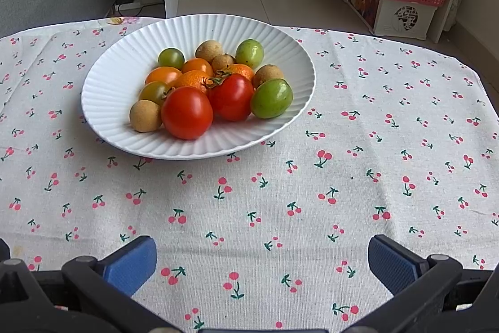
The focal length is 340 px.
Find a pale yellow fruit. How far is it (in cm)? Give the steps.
Position in the image: (146, 112)
Edge pixels: (143, 100), (147, 132)
Size in pixels = sqrt((147 - 143)^2 + (132 - 100)^2) = 32 px
True size: about 2.5 cm
Distance = focal length * true size / size in pixels = 340 * 2.5 / 32 = 26.6 cm
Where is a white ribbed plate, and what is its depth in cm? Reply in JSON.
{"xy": [113, 81], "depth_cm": 29.0}
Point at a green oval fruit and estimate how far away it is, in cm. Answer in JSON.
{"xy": [171, 57], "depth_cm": 30.6}
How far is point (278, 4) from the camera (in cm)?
119.3
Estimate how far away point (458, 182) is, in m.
0.266
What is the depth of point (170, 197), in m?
0.247
